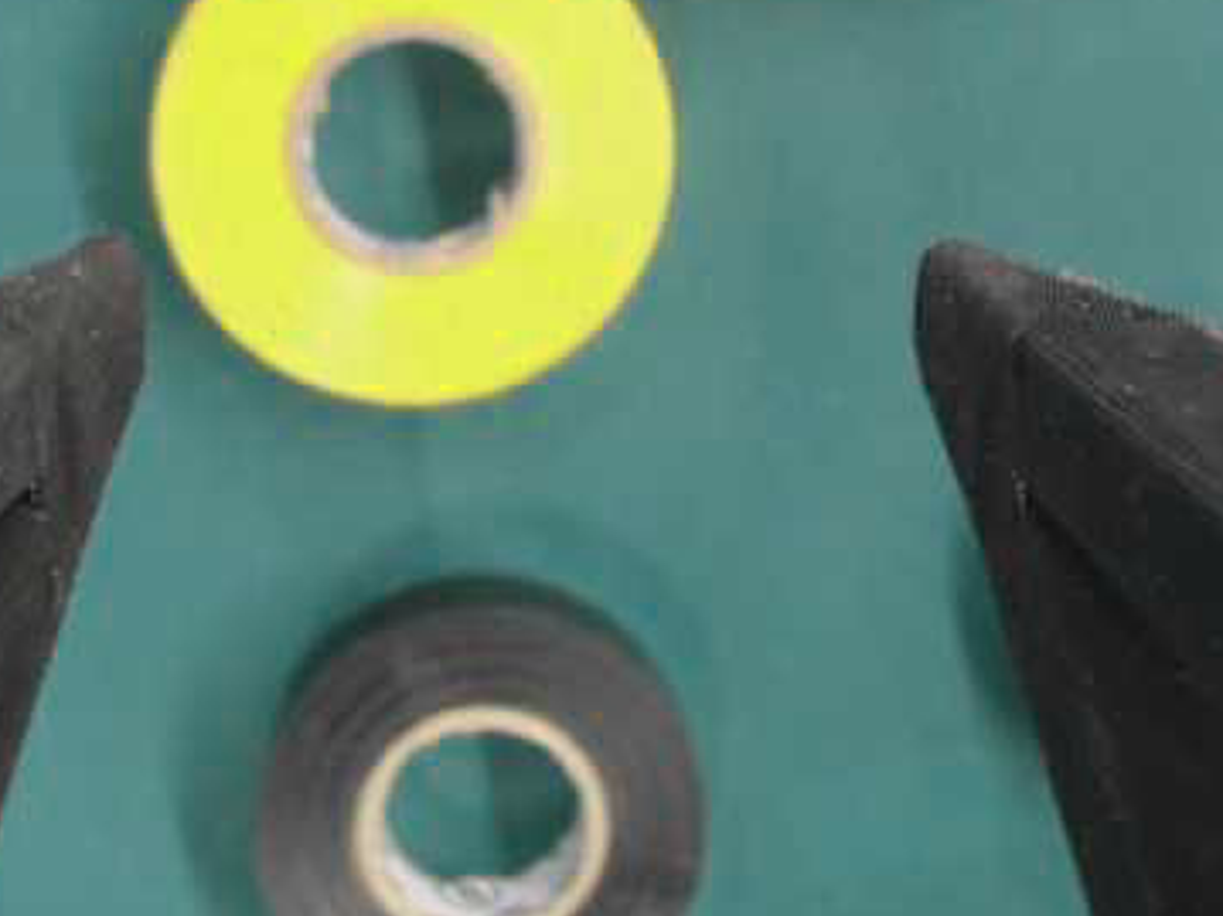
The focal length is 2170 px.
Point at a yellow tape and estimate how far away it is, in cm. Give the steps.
Pixel: (407, 325)
Endpoints: (151, 146), (672, 146)
Apparent span = 672 - 151 = 521 px
Actual span ≈ 7.6 cm
Depth = focal length * actual span / apparent span = 2170 * 7.6 / 521 = 31.7 cm
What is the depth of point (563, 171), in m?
0.32
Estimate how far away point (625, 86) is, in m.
0.32
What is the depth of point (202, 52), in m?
0.31
